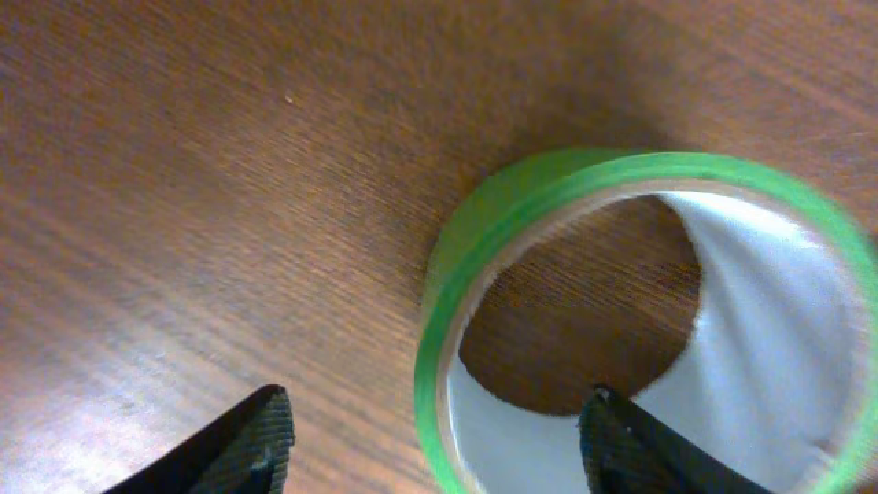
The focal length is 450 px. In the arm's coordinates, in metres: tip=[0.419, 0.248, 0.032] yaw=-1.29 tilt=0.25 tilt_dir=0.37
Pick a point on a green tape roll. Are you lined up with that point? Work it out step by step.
Green tape roll: at (565, 176)
Where the gripper would land: (436, 406)
Gap right in the image ≈ 0.021 m
Gap up in the image ≈ 0.049 m
Image right, in the arm's axes = (cos(yaw), sin(yaw)) = (cos(-1.29), sin(-1.29)) = (0.277, -0.961)
Image up, in the arm's axes = (-sin(yaw), cos(yaw)) = (0.961, 0.277)
Move = gap right × image right + gap up × image up = 0.021 × (0.277, -0.961) + 0.049 × (0.961, 0.277) = (0.053, -0.007) m
Goal = tip + move = (0.419, 0.248) + (0.053, -0.007) = (0.472, 0.241) m
Length of the move = √(0.053² + (-0.007)²) = 0.053 m
Lined up (within 0.02 m)? 0.053 ≥ 0.02, so no
